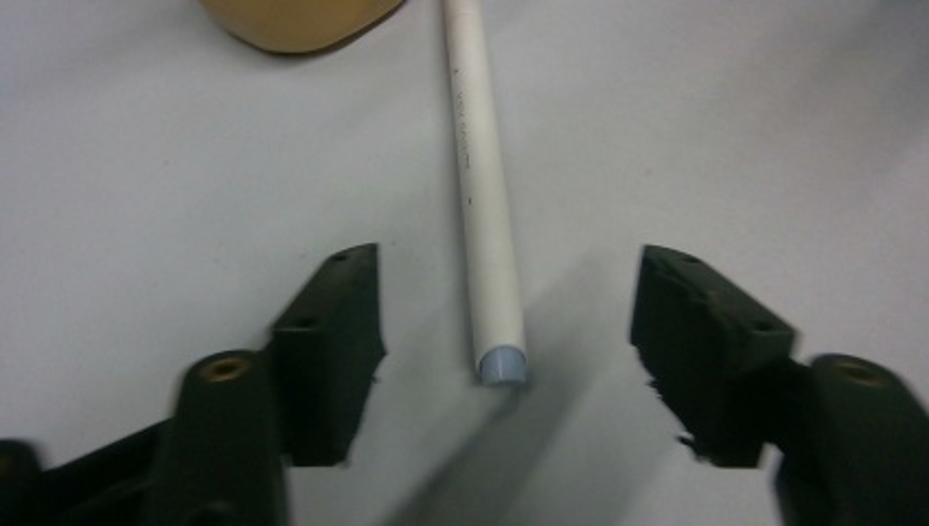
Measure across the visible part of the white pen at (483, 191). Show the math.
True span ≈ 1.2 cm
Edge pixels: (461, 194), (505, 190)
Span in pixels = √((505 − 461)² + (194 − 190)²) = 44 px
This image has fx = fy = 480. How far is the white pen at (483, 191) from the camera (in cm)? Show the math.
Depth = focal length × true span ÷ span in pixels = 480 × 1.2 ÷ 44 = 13.1 cm
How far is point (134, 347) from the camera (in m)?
0.12
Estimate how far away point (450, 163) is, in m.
0.14
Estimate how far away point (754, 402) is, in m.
0.07
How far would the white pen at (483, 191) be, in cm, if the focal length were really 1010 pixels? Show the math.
Depth = focal length × true span ÷ span in pixels = 1010 × 1.2 ÷ 44 = 27.5 cm
